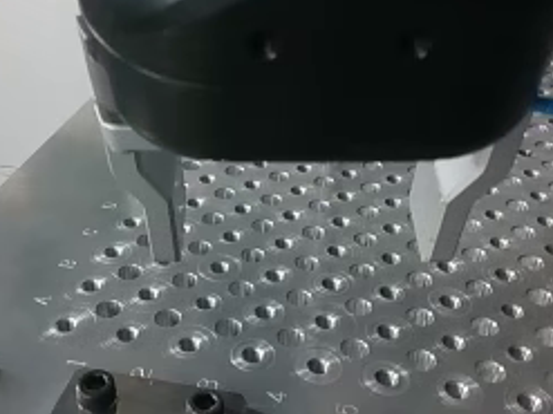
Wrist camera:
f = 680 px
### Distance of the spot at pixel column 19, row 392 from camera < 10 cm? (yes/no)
No

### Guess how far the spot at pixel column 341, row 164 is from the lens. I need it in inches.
~12.2 in

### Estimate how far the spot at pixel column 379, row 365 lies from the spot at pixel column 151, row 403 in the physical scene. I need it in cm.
~6.9 cm

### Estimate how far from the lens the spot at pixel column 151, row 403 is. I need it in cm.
~18.1 cm

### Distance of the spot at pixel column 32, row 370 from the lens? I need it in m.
~0.196 m

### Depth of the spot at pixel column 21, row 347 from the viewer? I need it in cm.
~20.3 cm

